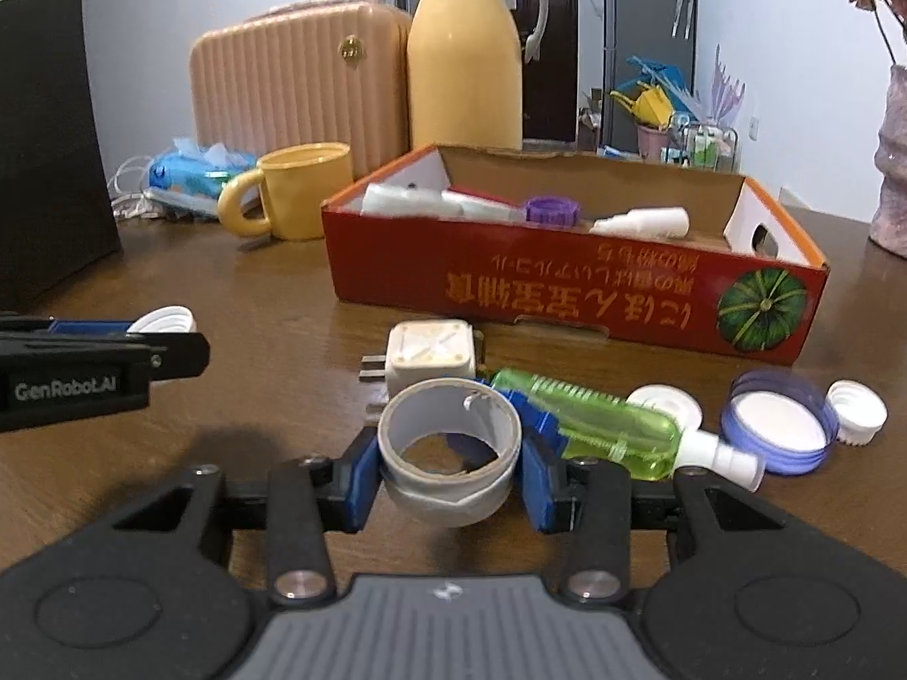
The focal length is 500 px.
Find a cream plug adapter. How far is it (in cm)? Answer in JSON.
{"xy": [430, 355], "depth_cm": 23.7}
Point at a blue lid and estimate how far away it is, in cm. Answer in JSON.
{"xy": [776, 430], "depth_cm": 21.5}
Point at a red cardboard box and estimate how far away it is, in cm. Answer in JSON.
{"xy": [582, 291], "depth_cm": 28.8}
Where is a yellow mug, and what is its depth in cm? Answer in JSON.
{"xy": [306, 189], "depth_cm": 43.7}
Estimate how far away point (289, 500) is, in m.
0.078
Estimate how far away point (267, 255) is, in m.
0.436
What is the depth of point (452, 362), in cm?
23.2
